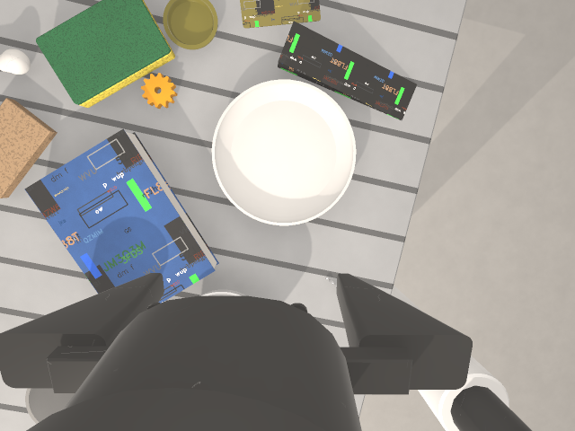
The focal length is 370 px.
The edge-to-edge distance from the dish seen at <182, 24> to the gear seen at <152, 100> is 3.4 cm.
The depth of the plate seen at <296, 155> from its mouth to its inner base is 1.3 cm.
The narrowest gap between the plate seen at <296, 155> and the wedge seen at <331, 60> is 0.7 cm.
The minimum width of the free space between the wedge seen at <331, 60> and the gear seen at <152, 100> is 11.4 cm.
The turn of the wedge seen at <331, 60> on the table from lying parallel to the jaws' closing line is 22°.
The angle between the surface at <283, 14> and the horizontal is 0°.
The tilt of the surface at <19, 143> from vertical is 90°.
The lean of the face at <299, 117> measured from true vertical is 90°.
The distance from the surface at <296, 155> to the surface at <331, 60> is 10.8 cm.
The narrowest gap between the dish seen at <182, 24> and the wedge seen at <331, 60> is 7.3 cm.
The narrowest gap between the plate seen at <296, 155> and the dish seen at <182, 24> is 6.4 cm.
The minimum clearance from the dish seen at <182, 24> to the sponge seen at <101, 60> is 0.4 cm.
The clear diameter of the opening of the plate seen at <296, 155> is 15.2 cm.
